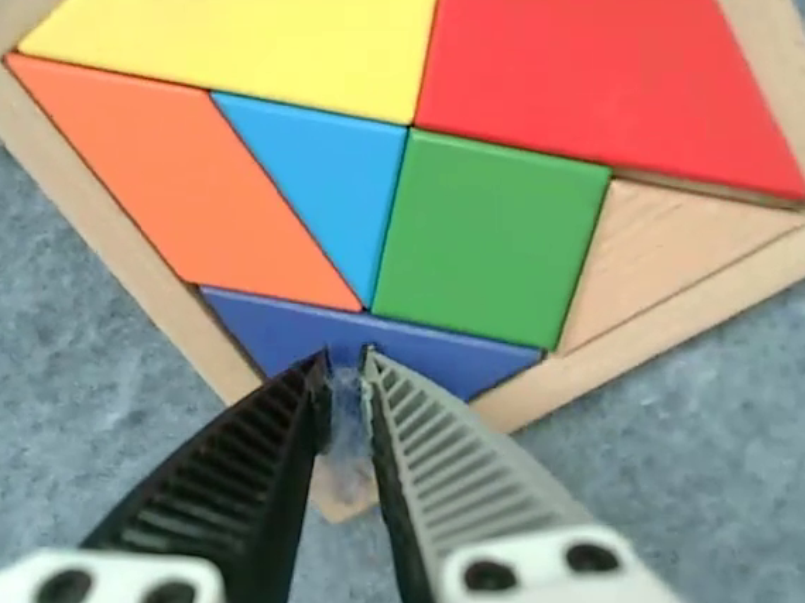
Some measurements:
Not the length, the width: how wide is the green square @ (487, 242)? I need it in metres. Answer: Around 0.035 m across.
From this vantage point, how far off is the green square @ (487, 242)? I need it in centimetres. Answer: The camera is 11.5 cm from the green square @ (487, 242).
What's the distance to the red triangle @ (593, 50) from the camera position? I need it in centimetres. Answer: Somewhere near 10.2 cm.
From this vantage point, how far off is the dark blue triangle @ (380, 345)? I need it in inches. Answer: 4.9 in.
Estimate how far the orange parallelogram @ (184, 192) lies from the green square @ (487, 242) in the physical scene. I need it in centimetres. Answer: I get 5.6 cm.
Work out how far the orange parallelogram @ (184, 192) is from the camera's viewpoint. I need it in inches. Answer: The depth is 4.6 in.
